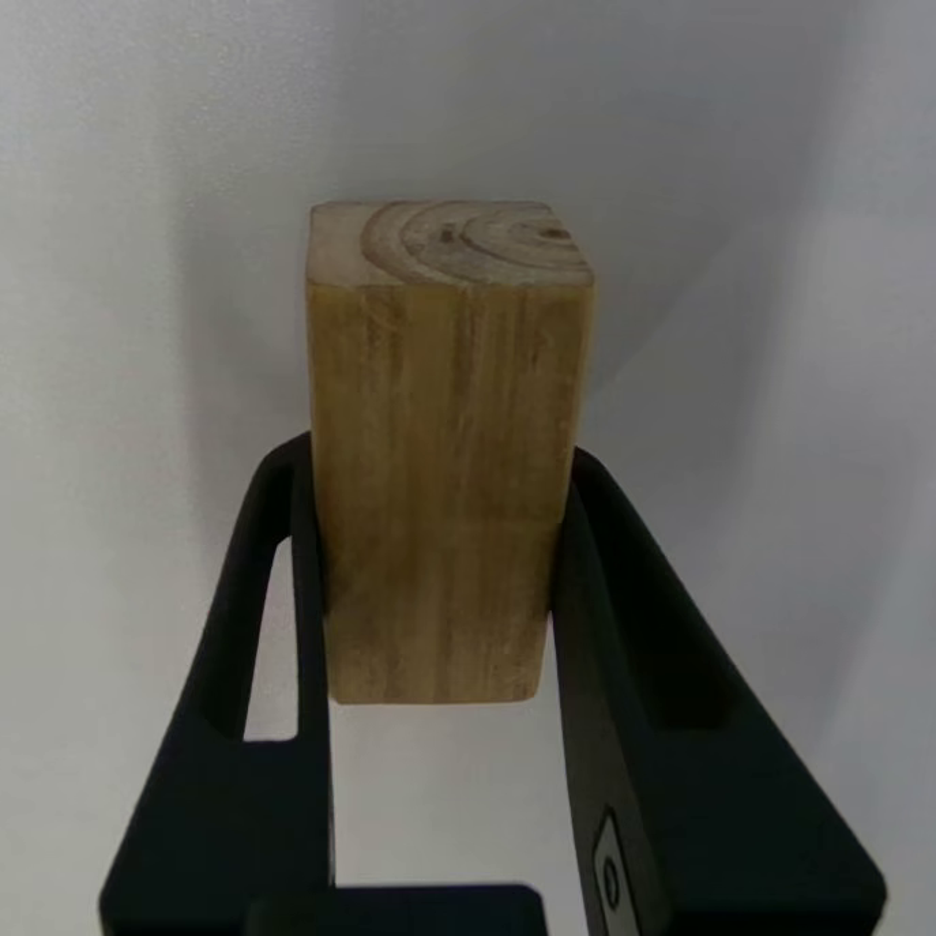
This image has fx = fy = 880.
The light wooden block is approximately 1.1 inches in width.
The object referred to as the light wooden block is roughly 2.5 inches long.
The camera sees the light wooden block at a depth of 3.7 inches.
